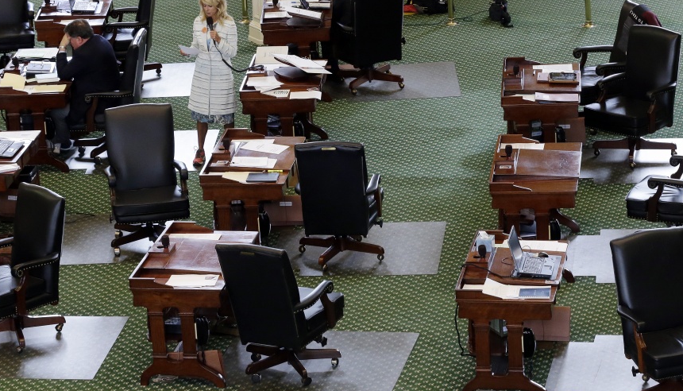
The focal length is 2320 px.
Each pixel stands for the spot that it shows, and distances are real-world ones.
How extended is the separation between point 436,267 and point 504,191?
4.15 ft

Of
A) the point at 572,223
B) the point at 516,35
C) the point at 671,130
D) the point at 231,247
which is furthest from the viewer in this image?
the point at 516,35

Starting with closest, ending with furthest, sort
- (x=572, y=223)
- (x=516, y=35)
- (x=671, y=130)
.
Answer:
(x=572, y=223) < (x=671, y=130) < (x=516, y=35)

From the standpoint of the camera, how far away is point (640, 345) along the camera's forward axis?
13560 millimetres

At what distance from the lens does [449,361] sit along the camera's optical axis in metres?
15.1

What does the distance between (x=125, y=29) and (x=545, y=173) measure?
8.76 meters

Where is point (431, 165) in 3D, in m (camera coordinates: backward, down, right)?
(-20.52, -0.26, 0.80)

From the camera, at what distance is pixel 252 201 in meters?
17.1

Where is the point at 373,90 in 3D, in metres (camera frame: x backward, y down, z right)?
(-23.74, -1.07, 0.33)

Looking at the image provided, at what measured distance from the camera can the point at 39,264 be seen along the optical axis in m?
15.2

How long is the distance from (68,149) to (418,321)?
259 inches

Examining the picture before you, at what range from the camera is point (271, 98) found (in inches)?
768

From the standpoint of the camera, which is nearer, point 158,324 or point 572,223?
point 158,324

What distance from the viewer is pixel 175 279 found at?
47.3ft

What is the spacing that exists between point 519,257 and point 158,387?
2.51m

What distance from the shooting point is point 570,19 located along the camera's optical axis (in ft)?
87.8

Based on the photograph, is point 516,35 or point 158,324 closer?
point 158,324

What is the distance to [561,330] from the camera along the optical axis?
15.1 m

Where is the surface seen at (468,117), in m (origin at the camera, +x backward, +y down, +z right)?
(-22.27, -0.75, 1.22)

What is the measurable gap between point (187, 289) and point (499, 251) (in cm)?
203

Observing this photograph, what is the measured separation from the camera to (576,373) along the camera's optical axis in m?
14.6

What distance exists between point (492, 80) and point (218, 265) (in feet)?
30.8
